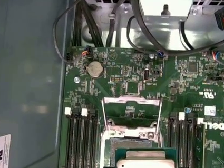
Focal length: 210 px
Of the two, the cpu cover at (133, 98) and pixel (184, 95), the farther is pixel (184, 95).
The direct distance between pixel (184, 95) and the cpu cover at (133, 98) works out to 8.0 cm.
distance from pixel (40, 123) to pixel (151, 9) is roughly 15.9 cm
The camera is separated from pixel (151, 97) by 25.9 cm.
Relative to the camera, pixel (142, 138) sits at a depth of 25.2 cm.
The distance from the camera to pixel (40, 123) is 22.4 cm.
